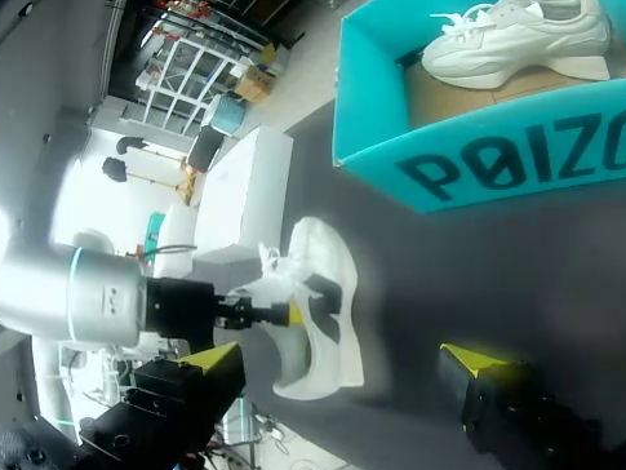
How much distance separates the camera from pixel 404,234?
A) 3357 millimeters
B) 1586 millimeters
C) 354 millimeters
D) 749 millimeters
C
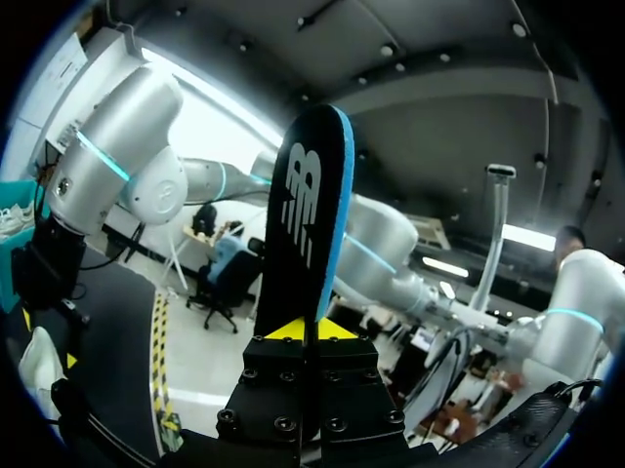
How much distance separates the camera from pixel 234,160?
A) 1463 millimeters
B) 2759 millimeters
B
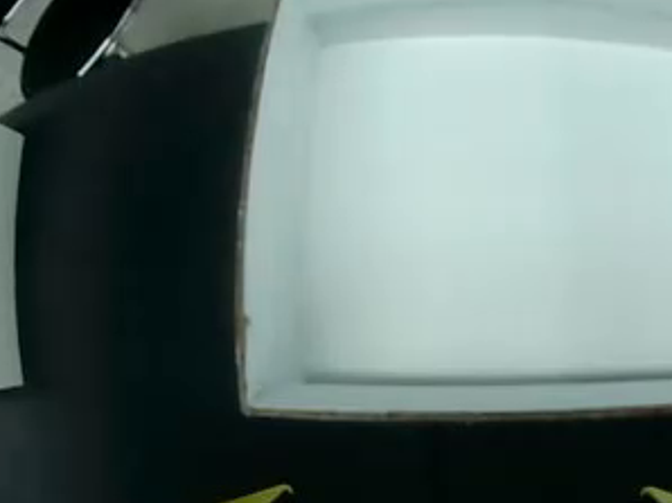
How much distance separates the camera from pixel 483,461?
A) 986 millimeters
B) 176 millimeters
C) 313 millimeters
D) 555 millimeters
C
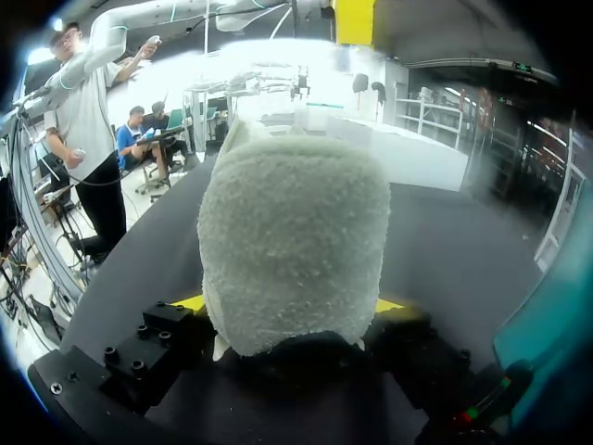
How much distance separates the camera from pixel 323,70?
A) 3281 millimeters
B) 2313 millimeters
A
